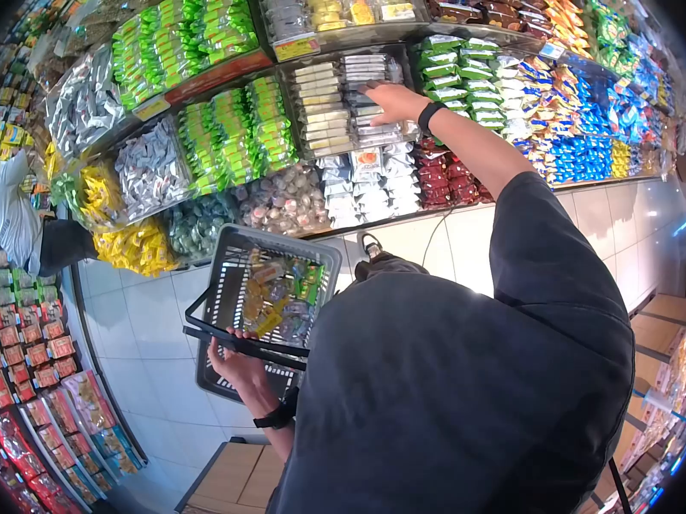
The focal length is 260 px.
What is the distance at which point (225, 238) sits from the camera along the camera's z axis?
0.652m

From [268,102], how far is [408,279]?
51.6cm

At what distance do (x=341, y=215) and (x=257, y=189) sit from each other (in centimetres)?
29.3

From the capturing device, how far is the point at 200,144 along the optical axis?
0.567 meters

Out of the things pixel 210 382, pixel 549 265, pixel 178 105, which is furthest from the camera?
pixel 210 382

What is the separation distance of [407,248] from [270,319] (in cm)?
86.6

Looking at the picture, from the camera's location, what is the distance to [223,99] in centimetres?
51.9

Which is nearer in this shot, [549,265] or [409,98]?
[549,265]

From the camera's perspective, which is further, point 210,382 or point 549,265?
point 210,382

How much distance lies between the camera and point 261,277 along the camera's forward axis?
81.9cm

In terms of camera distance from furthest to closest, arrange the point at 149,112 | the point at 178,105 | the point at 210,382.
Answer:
the point at 210,382 → the point at 178,105 → the point at 149,112

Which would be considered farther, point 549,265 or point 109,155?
point 109,155

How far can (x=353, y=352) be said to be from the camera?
32.3cm

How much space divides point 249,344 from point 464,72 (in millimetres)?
784

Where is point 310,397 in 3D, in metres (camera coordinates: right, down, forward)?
(-0.046, 0.208, 0.348)

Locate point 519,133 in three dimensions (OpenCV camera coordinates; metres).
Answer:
(0.463, -0.317, 0.516)

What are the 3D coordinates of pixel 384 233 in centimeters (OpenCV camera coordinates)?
(23.0, -12.9, 146.3)

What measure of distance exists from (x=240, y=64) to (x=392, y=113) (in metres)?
0.373

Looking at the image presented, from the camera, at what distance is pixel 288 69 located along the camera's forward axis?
506 mm

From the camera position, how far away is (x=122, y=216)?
2.001 ft

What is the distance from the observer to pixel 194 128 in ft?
1.781

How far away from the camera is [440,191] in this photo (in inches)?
30.34

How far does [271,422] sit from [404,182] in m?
0.719
